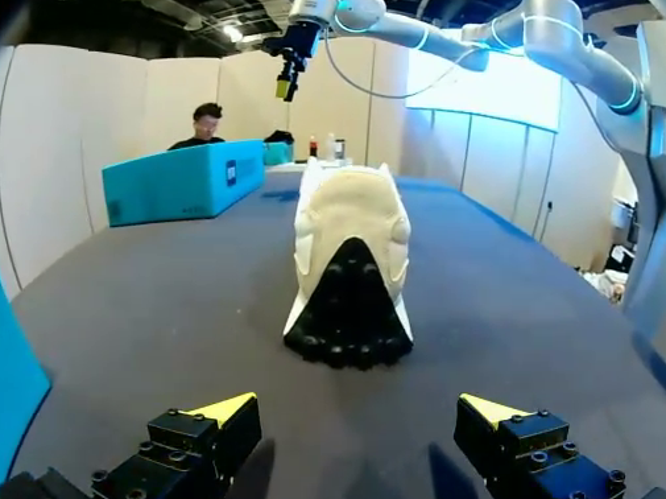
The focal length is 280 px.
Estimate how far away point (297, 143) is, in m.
2.207
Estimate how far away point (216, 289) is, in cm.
25.2
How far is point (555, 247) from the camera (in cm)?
219.6
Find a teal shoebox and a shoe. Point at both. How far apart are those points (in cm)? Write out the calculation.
Teal shoebox: pixel (197, 181), depth ≈ 41.5 cm
Shoe: pixel (350, 320), depth ≈ 16.8 cm
Gap across the image ≈ 36.3 cm
Depth gap = 41.5 - 16.8 = 24.7 cm
Total distance = √(gap across the image² + depth gap²) = √(36.3² + 24.7²) = 43.9 cm
